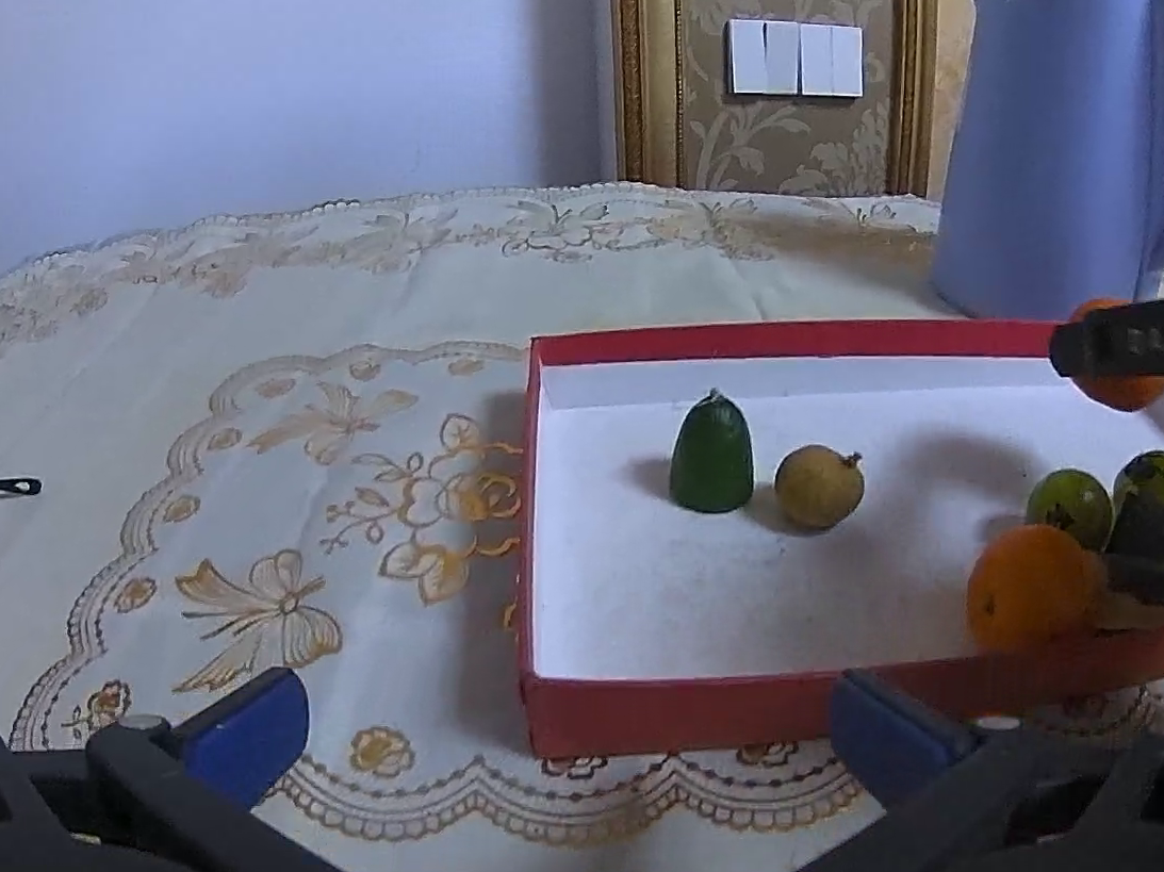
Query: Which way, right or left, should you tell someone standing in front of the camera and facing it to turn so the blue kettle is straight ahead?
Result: Left.
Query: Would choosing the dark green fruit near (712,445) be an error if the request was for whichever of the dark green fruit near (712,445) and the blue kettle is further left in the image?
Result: No.
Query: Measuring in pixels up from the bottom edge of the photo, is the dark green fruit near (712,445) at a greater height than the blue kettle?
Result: No.
